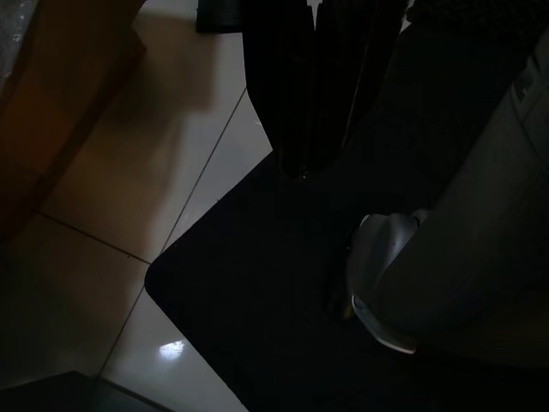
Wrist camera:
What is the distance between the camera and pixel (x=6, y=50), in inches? about 15.6 inches
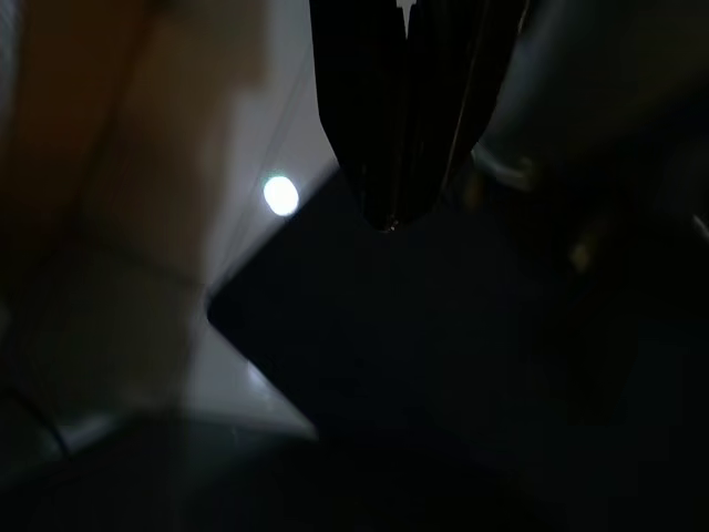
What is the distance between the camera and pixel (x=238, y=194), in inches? about 27.5 inches
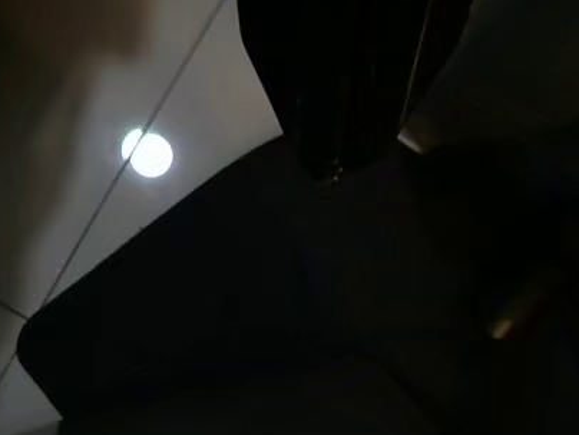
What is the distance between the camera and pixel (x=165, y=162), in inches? about 26.1 inches
